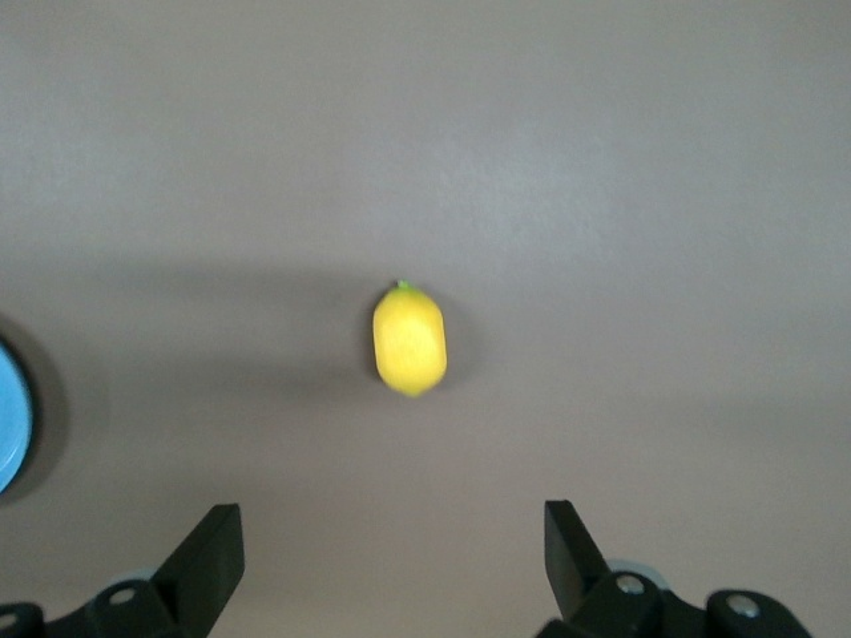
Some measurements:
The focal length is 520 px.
How far do the arm's fingertips sit from the blue plate at column 16, row 399? Answer: Approximately 44 cm.
Where along the depth axis is the lemon at column 408, row 335, counting from the camera? Answer: Approximately 39 cm.
